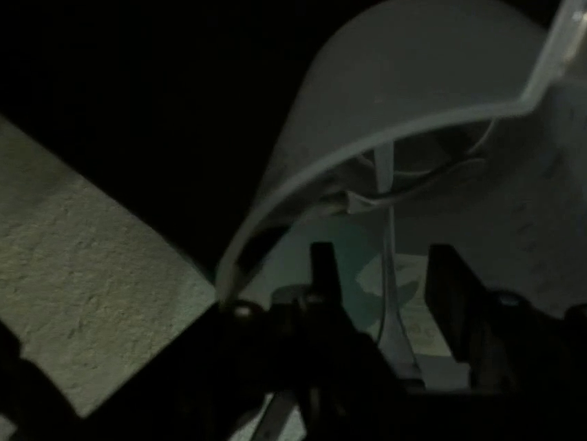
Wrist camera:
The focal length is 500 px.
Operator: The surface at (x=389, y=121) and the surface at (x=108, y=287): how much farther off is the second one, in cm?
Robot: About 13.7 cm further away.
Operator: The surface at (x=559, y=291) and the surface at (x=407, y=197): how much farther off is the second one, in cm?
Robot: About 5.4 cm further away.
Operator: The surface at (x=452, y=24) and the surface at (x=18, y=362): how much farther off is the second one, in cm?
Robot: About 4.8 cm further away.
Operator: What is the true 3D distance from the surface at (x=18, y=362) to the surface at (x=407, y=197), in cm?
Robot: Roughly 17.5 cm.
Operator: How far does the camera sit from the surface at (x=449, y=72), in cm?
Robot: Roughly 10.8 cm from the viewpoint.
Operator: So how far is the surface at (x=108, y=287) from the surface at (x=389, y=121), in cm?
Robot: approx 18.0 cm
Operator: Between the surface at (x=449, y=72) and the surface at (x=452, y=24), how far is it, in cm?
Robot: 3.9 cm
